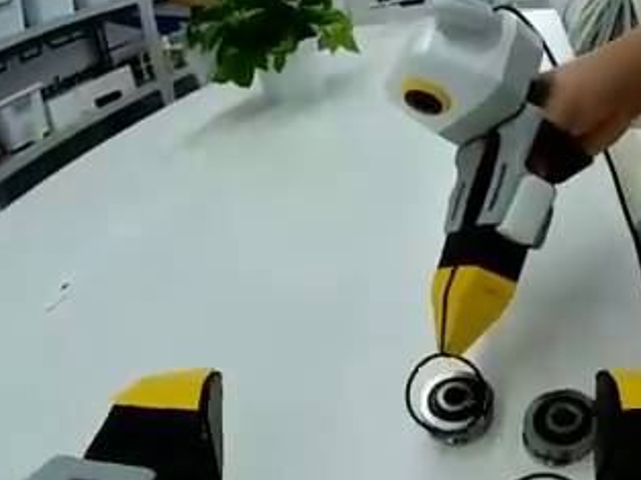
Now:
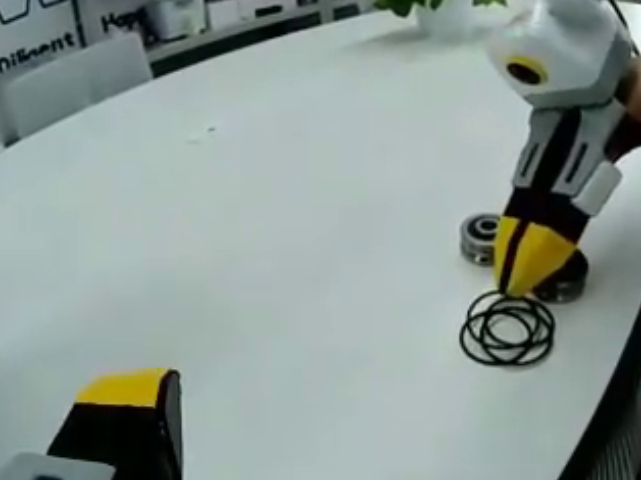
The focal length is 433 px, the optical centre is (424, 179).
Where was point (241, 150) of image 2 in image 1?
[102, 314]
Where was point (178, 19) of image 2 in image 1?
[20, 125]
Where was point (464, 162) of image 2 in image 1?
[374, 282]
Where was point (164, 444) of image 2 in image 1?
on the gripper
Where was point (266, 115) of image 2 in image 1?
[119, 252]
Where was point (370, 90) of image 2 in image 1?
[229, 192]
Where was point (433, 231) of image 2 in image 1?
[378, 408]
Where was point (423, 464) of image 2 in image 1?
out of view
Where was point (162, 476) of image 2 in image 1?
on the gripper
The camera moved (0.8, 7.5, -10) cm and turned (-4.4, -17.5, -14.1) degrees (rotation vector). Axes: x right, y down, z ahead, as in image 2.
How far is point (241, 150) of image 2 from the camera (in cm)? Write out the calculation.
Same point in image 1: (102, 314)
Lens distortion: too large to triangulate
Depth ≈ 51.8 cm
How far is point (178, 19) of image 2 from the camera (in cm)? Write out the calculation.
Same point in image 1: (20, 125)
Lens distortion: too large to triangulate
Depth ≈ 201.2 cm
